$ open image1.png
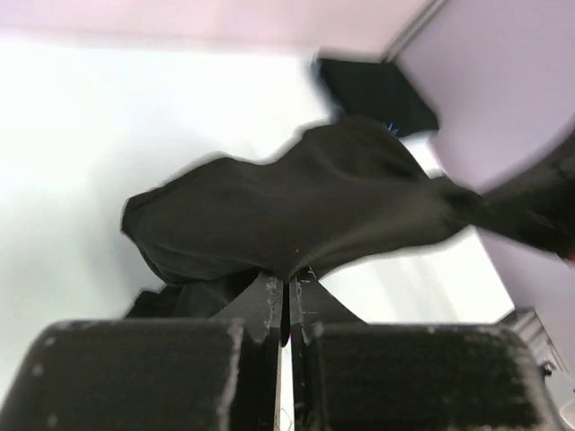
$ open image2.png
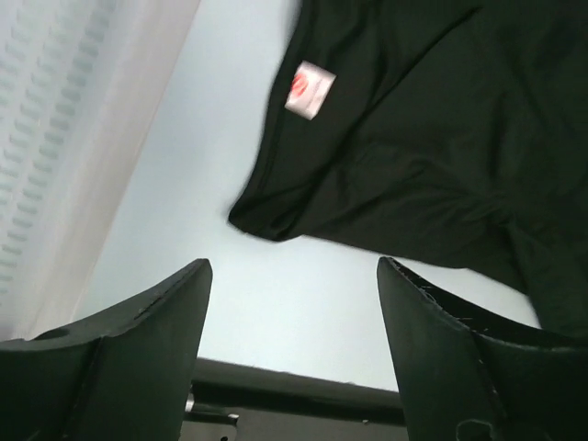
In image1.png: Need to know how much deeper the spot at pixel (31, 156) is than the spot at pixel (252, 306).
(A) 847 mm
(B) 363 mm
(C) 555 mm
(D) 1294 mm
B
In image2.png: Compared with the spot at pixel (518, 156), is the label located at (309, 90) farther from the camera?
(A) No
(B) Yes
A
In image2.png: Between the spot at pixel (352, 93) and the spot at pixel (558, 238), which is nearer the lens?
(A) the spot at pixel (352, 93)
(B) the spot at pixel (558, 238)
A
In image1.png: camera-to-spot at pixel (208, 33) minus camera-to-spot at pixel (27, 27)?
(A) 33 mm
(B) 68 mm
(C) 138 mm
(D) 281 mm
C
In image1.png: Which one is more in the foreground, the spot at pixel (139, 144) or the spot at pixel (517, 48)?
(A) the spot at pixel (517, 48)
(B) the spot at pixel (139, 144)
B
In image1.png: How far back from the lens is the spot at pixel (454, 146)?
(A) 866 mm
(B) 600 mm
A
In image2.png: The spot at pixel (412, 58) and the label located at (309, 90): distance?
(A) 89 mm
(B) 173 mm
A
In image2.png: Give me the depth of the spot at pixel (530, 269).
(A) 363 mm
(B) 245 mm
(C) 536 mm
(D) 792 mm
A
